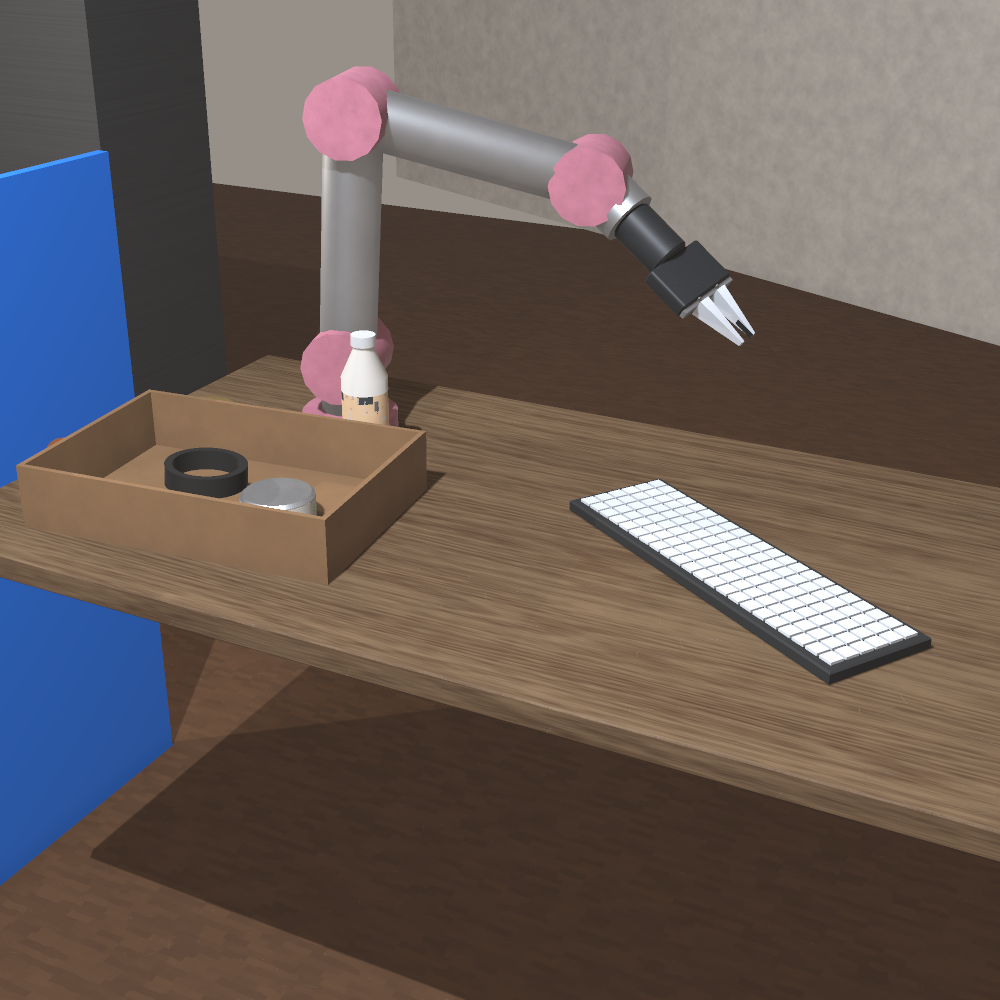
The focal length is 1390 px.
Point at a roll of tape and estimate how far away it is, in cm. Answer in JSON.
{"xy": [206, 461], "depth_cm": 162.1}
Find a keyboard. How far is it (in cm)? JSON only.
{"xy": [752, 581], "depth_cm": 142.6}
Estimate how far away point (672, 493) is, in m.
1.622
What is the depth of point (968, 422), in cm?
408.4
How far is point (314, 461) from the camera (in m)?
1.703
